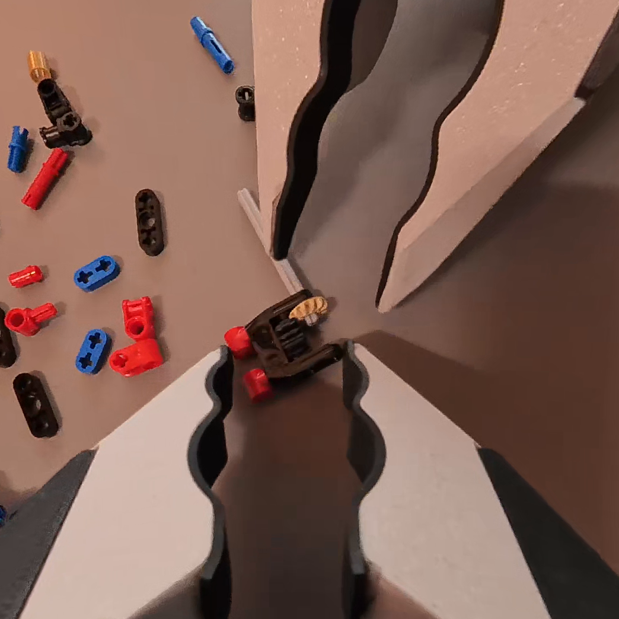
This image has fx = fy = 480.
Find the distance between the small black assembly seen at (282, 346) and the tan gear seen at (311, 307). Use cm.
roughly 1.5 centimeters

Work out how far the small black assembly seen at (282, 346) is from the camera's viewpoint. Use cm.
The small black assembly seen at (282, 346) sits about 15.2 centimeters away.

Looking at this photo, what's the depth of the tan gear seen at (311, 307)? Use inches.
About 6.0 inches.

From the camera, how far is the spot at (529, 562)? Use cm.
The camera is 6.7 centimeters from the spot at (529, 562).

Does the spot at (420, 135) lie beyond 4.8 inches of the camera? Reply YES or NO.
YES

